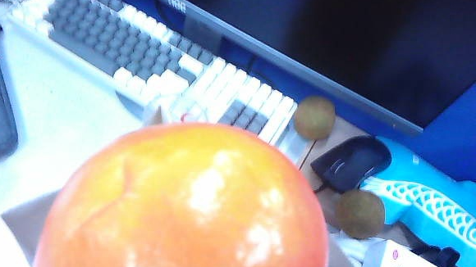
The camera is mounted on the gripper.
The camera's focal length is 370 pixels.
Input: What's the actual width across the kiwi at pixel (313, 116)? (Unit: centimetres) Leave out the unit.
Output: 5.9
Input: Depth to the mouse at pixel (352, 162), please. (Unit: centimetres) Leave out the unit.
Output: 49.9
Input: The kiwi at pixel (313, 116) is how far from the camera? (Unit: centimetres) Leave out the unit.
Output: 54.4
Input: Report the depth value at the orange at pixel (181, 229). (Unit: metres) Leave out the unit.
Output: 0.079
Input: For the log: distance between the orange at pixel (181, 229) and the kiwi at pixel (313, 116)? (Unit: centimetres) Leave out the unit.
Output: 49.0
